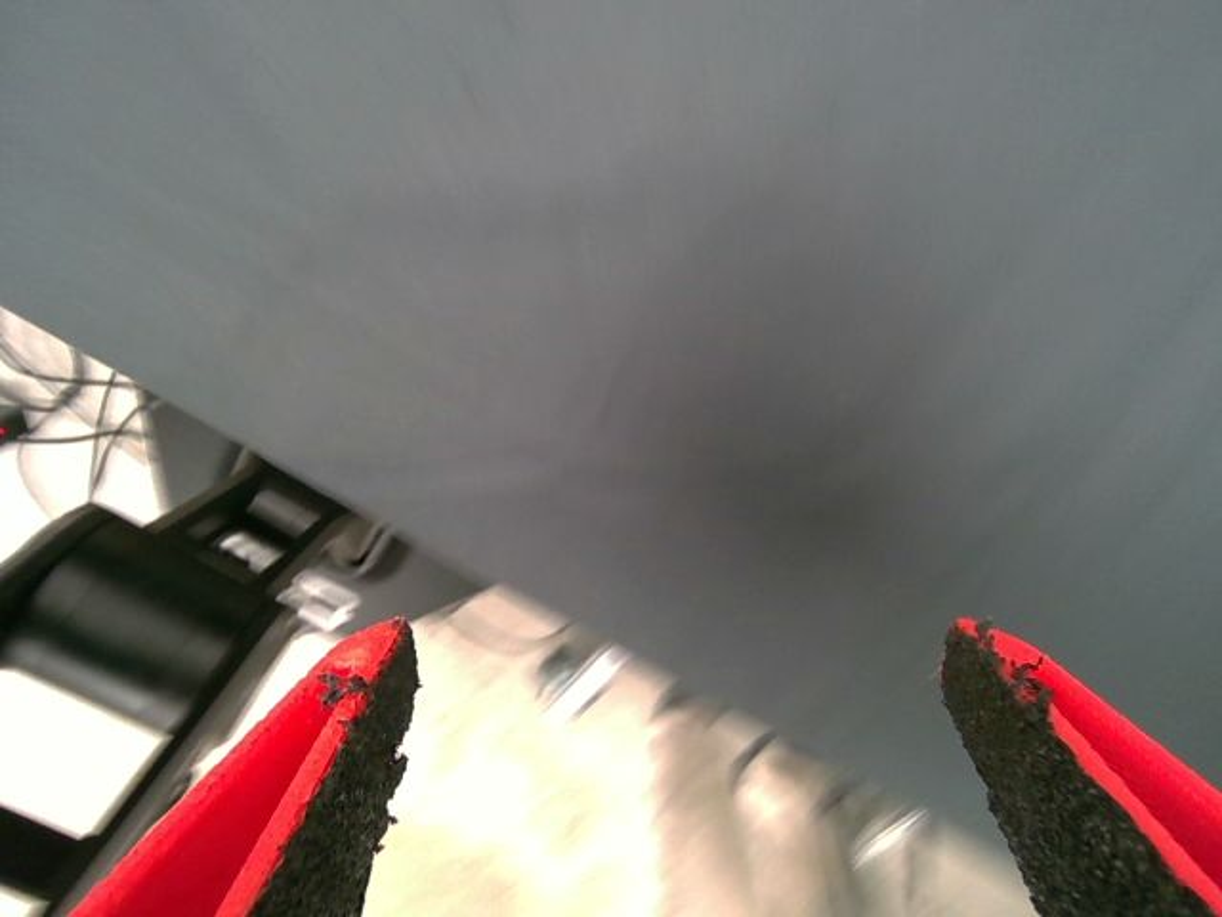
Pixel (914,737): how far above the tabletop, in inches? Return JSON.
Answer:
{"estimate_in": 0.0}
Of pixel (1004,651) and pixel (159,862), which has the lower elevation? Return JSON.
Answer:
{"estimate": "pixel (1004,651)"}
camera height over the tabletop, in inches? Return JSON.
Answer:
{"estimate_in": 9.4}
